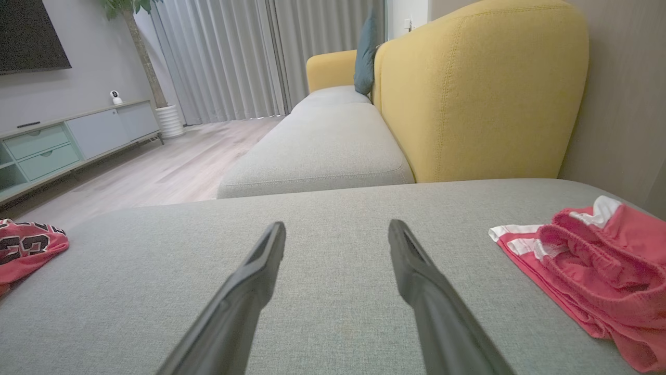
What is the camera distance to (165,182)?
5.851ft

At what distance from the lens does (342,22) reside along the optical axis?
10.554 ft

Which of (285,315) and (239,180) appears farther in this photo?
(239,180)

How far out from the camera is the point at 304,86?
3.598m

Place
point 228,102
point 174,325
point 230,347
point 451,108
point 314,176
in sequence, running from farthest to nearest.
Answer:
1. point 228,102
2. point 314,176
3. point 451,108
4. point 174,325
5. point 230,347

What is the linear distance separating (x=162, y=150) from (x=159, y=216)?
8.840 ft

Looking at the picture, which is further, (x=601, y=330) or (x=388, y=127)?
(x=388, y=127)

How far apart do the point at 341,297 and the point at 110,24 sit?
3999 mm

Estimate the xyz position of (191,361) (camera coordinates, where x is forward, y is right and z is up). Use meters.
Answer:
(0.055, -0.031, -0.034)

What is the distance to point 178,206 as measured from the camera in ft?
1.765

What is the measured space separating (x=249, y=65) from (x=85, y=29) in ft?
5.668

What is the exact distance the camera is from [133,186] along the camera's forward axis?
5.935ft

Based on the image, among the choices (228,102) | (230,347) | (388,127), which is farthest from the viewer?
(228,102)

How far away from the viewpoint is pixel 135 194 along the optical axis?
165.6 centimetres

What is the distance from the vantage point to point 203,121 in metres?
3.882

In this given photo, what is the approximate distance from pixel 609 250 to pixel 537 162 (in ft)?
1.388

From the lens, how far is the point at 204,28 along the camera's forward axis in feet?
10.774

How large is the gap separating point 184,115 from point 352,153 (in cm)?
407.1

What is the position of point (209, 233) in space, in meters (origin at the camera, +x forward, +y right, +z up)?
(0.402, -0.195, -0.040)

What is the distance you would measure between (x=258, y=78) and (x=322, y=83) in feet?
4.305

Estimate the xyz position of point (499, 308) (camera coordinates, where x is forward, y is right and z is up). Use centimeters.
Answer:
(23.5, 15.5, -9.3)

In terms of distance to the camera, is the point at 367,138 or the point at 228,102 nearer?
the point at 367,138

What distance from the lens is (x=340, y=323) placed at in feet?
0.792
